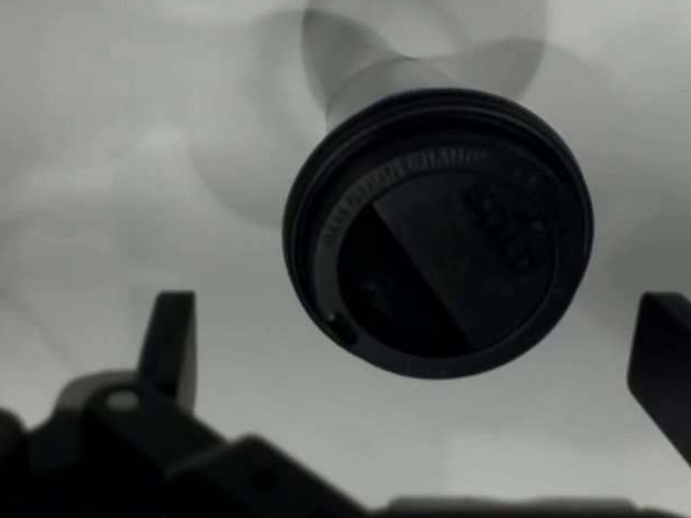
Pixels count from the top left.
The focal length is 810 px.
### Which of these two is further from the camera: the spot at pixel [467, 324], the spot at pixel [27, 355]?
The spot at pixel [27, 355].

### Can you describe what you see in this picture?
A cup with a dark lid stands on a pale surface, seen from above between the dark fingers of an open gripper.

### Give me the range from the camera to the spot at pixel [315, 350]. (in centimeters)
Approximately 34 centimeters.

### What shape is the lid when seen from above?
Round

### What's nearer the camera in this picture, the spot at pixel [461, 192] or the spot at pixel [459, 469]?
The spot at pixel [461, 192].

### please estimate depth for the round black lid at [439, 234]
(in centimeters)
Approximately 20 centimeters.

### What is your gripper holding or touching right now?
Nothing; it is open

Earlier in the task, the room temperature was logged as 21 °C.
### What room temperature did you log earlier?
The room temperature logged earlier was 21 °C.

